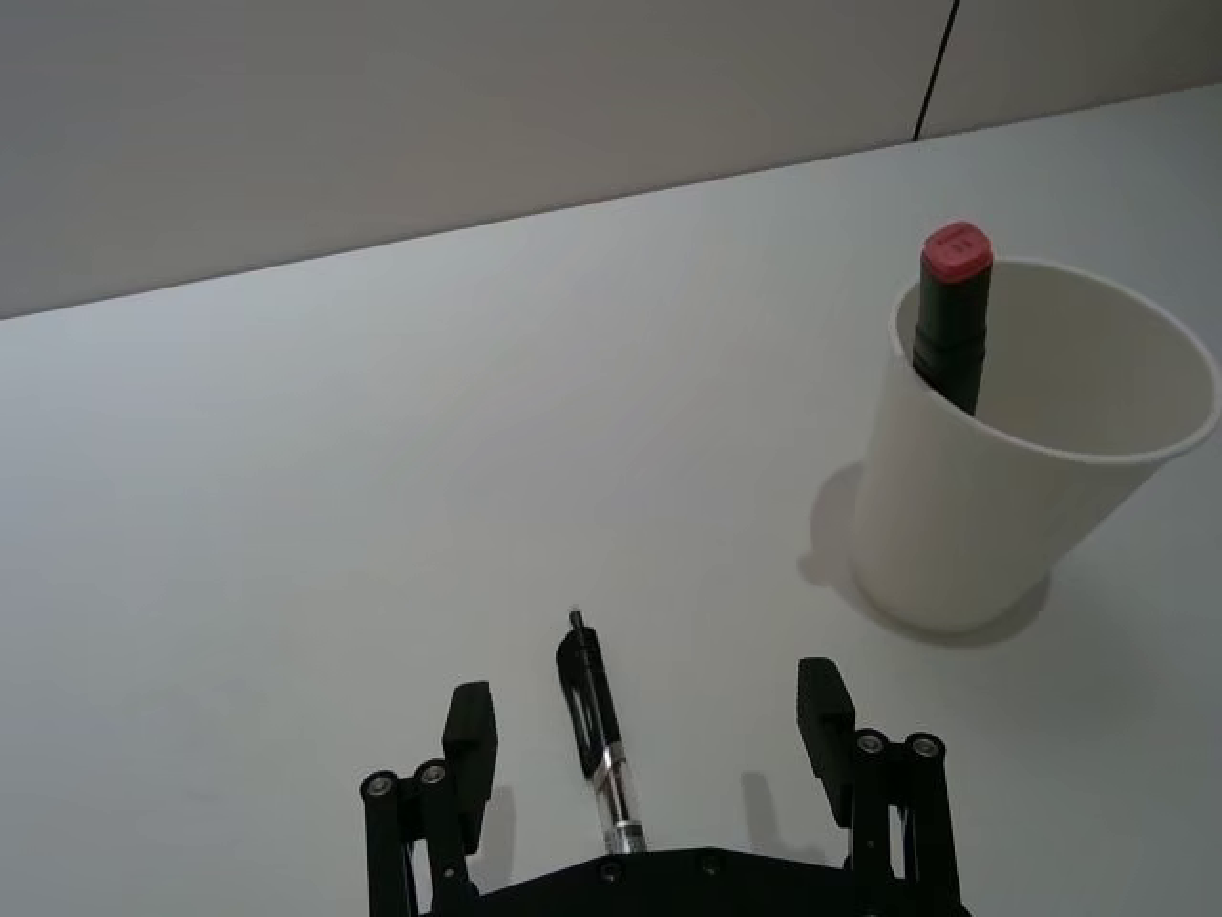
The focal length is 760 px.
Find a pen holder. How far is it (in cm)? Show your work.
Position in the image: (1100, 386)
Endpoints: (853, 539), (1137, 295)
Size in pixels = √((1137 - 853)² + (539 - 295)²) = 374 px
Physical size ≈ 11.9 cm
Depth = focal length · physical size / size in pixels = 760 · 11.9 / 374 = 24.2 cm
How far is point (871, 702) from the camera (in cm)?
26.2
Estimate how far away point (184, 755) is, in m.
0.246
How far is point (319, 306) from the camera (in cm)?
39.3
